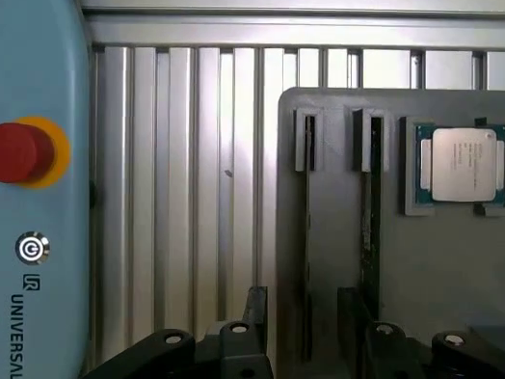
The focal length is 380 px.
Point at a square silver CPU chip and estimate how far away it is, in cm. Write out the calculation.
Location: (463, 165)
Opposite edges: (464, 128), (464, 202)
Apparent size = 202 - 128 = 74 px
Actual size: about 4.2 cm
Distance = focal length * actual size / apparent size = 380 * 4.2 / 74 = 21.6 cm
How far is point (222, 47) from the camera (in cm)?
23.8
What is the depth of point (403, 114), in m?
0.23
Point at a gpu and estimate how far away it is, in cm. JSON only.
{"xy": [308, 235], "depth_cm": 20.9}
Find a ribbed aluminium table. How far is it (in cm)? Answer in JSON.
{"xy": [196, 205], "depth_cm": 23.9}
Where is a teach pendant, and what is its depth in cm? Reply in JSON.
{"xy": [24, 235], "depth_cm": 19.4}
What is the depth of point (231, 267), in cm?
24.0
